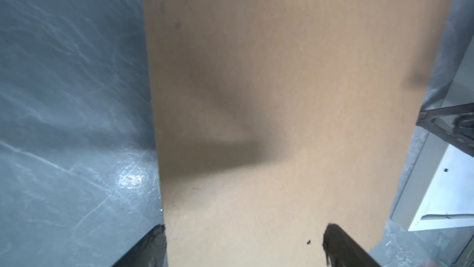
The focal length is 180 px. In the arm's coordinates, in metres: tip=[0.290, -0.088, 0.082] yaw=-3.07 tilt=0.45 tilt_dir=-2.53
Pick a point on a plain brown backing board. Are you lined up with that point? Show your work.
Plain brown backing board: at (292, 55)
Going straight down, the gripper lands at: (217, 177)
Error right in the image ≈ 0.040 m
Error up in the image ≈ 0.087 m
Image right, in the arm's axes = (cos(yaw), sin(yaw)) = (cos(-3.07), sin(-3.07)) = (-0.997, -0.072)
Image up, in the arm's axes = (-sin(yaw), cos(yaw)) = (0.072, -0.997)
Move = error right * image right + error up * image up = 0.040 * (-0.997, -0.072) + 0.087 * (0.072, -0.997) = (-0.034, -0.090) m
Goal = tip + move = (0.290, -0.088) + (-0.034, -0.090) = (0.256, -0.178) m
Length of the move = sqrt((-0.034)^2 + (-0.090)^2) = 0.096 m
Lined up (within 0.02 m)? 0.096 >= 0.02, so no
